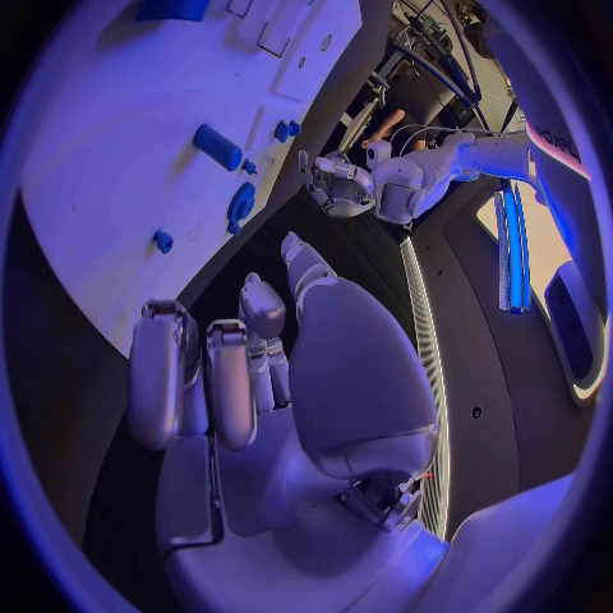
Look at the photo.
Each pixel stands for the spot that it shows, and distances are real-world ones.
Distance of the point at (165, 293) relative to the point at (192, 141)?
6.2 inches.
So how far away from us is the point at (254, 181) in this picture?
10.5 inches.
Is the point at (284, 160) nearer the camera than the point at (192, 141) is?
No.
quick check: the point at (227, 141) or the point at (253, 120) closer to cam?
The point at (227, 141).
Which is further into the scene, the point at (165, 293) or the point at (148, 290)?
The point at (165, 293).
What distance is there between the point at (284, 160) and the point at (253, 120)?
8.1 inches.
